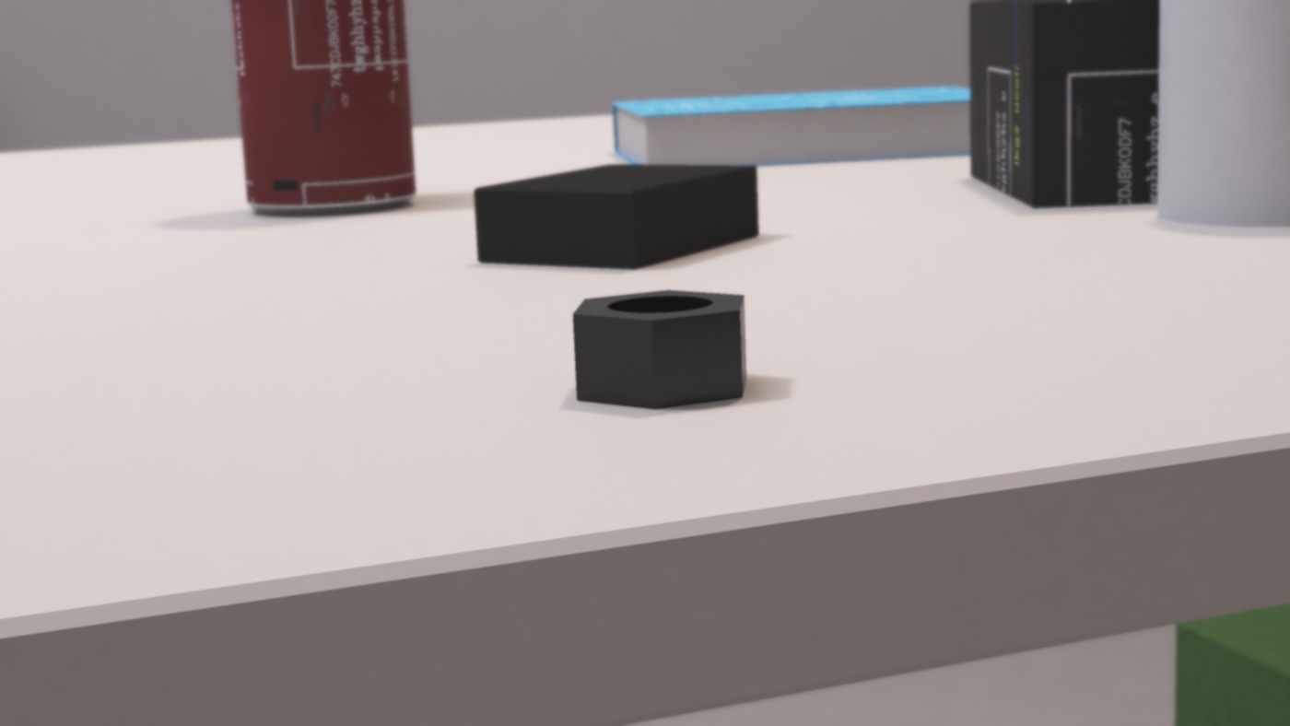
Prompt: In terms of depth, which comes first from the camera: point (287, 38) or the book near (795, 128)?
1: point (287, 38)
2: the book near (795, 128)
Response: 1: point (287, 38)

Prompt: Depth comparison between point (975, 143) and point (265, 653): which is farther?
1: point (975, 143)
2: point (265, 653)
Response: 1: point (975, 143)

Prompt: Point (527, 209) and point (1095, 646): how much farther off is the second one?
1: 3614 millimeters
2: 2054 millimeters
Response: 2: 2054 millimeters

Prompt: Determine whether the nut near (660, 348) or the box near (615, 215) is closer to the camera.
1: the nut
2: the box
Response: 1: the nut

